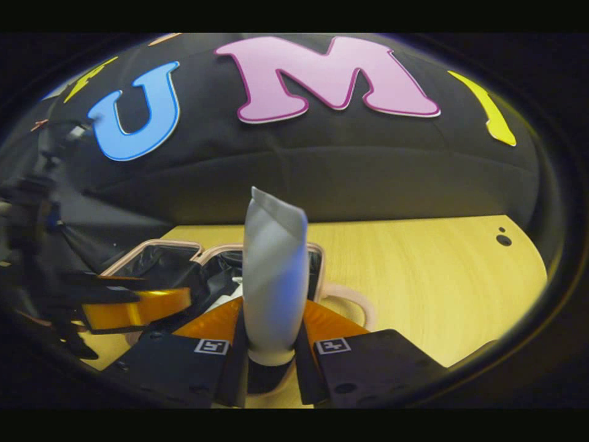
(1) What's the camera depth reading for point (121, 205)? Report lengths in mm. Leave out the unit.
Solution: 360
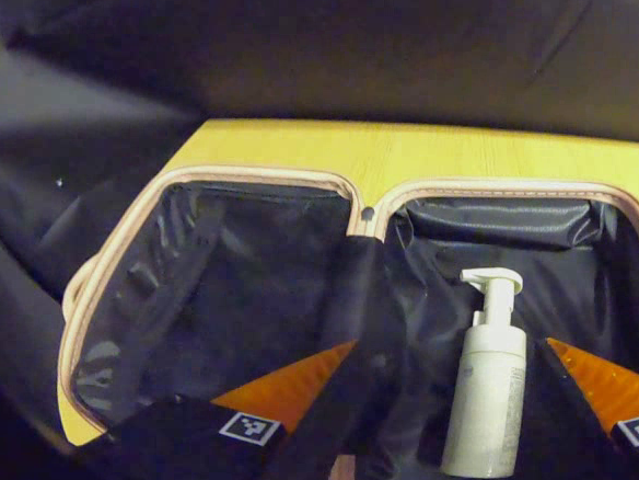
(2) What's the camera depth reading for point (234, 137)? Report lengths in mm. Leave out the unit.
Solution: 488
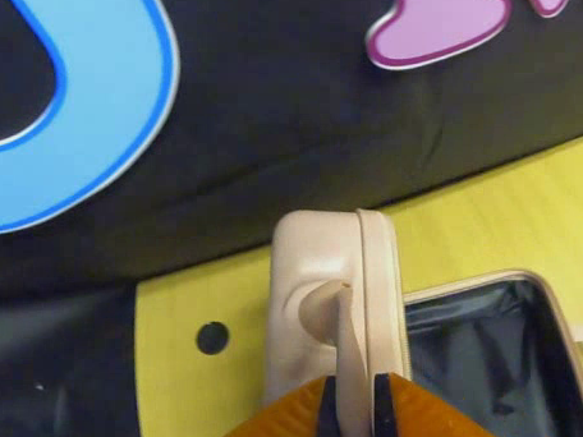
(3) What's the camera depth reading for point (275, 198)? Report lengths in mm. Leave out the unit.
Solution: 420
